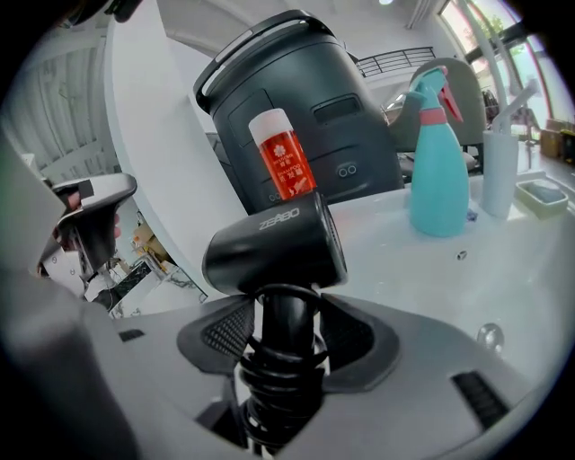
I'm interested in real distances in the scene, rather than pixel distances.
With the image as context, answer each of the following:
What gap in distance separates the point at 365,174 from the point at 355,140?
0.303 feet

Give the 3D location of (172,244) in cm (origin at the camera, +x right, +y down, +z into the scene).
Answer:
(-27.8, 4.1, 27.0)

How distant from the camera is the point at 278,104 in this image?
28.6 centimetres

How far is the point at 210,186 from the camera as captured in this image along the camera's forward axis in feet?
1.147

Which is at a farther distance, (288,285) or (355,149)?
(355,149)

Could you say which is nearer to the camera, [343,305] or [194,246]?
[343,305]

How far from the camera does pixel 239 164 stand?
431 millimetres

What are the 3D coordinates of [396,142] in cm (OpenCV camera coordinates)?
(40.1, -31.5, 37.0)

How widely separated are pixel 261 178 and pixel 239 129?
0.566 feet

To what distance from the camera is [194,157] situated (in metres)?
0.310

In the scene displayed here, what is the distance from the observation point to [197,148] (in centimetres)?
31.6

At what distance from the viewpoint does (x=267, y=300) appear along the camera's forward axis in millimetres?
93

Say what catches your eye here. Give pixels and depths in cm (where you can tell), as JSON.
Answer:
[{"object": "white cap", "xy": [271, 125], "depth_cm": 15.2}, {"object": "teal spray bottle", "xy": [438, 156]}, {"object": "black hair dryer", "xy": [278, 251], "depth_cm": 8.5}]

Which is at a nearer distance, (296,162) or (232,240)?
(232,240)

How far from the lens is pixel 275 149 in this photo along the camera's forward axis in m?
0.163

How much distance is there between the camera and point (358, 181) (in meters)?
0.332

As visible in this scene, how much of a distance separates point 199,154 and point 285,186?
0.326 m

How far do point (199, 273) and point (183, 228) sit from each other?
0.392 ft
